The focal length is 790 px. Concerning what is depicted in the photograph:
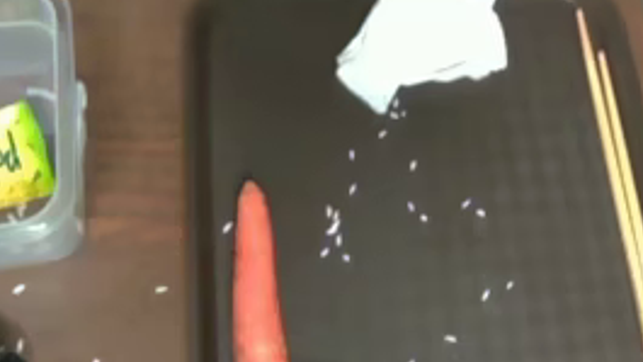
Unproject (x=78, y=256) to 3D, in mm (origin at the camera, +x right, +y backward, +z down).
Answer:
(-135, -470, 41)

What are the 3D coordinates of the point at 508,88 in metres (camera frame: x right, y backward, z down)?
(0.127, -0.520, -0.062)

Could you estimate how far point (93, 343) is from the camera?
0.455 meters

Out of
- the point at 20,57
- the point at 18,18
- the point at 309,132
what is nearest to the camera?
the point at 18,18

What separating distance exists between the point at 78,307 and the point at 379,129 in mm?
203

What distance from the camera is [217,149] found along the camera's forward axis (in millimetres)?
491

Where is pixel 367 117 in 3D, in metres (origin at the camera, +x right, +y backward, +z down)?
(0.031, -0.505, -0.041)

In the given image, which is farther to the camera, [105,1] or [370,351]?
[105,1]

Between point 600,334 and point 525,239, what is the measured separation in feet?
0.238

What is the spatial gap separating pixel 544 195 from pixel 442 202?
0.223 ft

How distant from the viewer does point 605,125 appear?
0.516 m

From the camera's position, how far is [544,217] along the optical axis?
495 millimetres

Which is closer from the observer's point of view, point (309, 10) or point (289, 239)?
point (289, 239)

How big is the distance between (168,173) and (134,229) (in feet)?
0.124

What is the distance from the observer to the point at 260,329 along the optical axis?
0.438 m

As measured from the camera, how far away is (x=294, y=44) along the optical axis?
51.7 cm

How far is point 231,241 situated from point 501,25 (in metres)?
0.234

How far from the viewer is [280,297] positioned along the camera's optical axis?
46.7 cm

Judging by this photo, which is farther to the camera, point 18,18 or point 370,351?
point 370,351

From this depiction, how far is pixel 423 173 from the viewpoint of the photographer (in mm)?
496

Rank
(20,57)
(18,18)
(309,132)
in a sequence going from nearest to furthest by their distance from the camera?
(18,18)
(20,57)
(309,132)

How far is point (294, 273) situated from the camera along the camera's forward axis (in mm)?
472

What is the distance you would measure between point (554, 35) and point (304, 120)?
0.188 m
